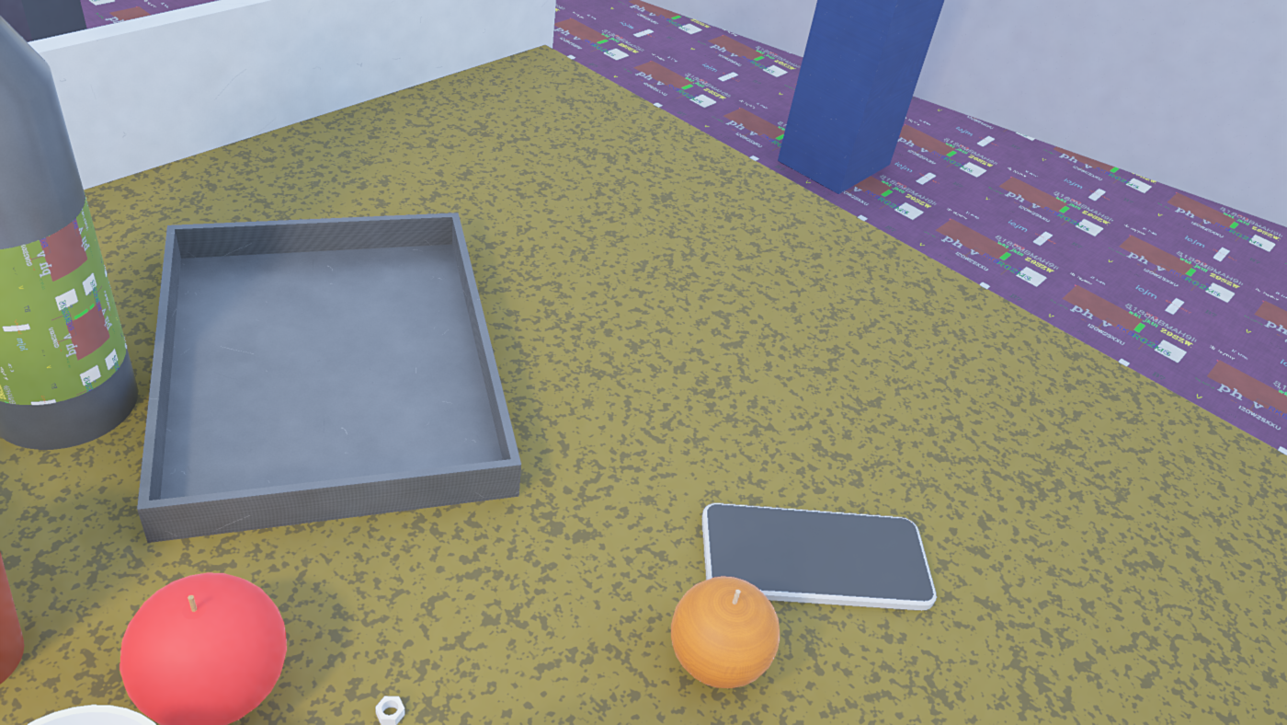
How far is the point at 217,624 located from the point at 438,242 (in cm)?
42.9

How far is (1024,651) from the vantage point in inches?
24.57

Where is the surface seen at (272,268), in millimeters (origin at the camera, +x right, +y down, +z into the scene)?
(-295, -75, 802)

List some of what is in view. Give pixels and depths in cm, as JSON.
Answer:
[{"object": "tray", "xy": [320, 376], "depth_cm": 71.8}]

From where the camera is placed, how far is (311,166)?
923 mm

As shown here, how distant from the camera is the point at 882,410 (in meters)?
0.774

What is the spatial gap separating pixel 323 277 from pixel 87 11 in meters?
2.220

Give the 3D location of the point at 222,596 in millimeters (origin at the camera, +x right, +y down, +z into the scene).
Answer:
(-209, 116, 501)

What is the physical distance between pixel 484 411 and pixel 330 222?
22.5 centimetres

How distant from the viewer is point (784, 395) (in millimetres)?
773

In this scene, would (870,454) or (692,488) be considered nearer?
(692,488)

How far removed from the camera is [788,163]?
2393 millimetres

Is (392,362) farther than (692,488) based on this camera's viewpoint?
Yes

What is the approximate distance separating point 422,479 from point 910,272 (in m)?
0.505

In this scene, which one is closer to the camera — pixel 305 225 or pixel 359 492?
pixel 359 492

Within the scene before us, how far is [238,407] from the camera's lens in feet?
2.252

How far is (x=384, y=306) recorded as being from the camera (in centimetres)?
78.4

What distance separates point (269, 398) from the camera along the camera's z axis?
2.283 ft
